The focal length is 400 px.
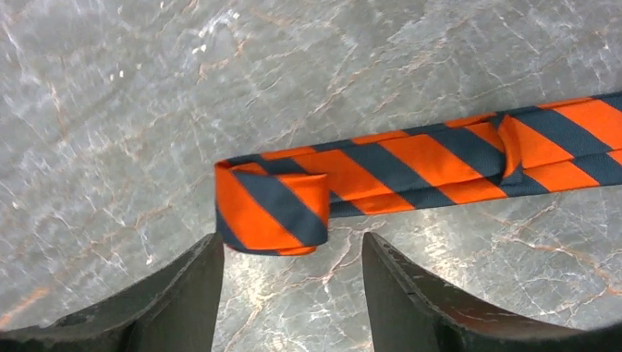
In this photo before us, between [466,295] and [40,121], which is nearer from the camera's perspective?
[466,295]

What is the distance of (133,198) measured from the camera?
0.273 m

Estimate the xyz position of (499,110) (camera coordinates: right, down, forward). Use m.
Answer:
(0.124, -0.043, 0.268)

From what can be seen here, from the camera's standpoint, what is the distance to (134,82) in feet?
0.904

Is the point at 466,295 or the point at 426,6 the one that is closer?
the point at 466,295

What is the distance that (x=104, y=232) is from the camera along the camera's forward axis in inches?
10.72

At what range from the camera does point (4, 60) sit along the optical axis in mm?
279

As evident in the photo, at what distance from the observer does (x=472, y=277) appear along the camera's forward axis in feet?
0.866

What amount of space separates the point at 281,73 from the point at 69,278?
206 millimetres

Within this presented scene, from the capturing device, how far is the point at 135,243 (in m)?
0.271

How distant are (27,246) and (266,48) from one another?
219 mm

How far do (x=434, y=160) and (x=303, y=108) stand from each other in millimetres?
92

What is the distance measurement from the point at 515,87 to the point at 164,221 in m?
0.252

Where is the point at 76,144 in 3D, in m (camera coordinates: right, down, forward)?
(-0.165, -0.022, 0.275)

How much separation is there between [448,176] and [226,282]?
162mm

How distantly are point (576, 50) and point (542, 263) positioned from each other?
0.141 meters

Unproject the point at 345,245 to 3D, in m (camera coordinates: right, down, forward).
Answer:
(0.023, 0.047, 0.267)

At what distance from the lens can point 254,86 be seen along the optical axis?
0.273 m

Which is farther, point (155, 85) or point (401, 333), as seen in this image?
point (155, 85)

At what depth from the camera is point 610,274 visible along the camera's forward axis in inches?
10.30

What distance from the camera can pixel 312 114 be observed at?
271 mm
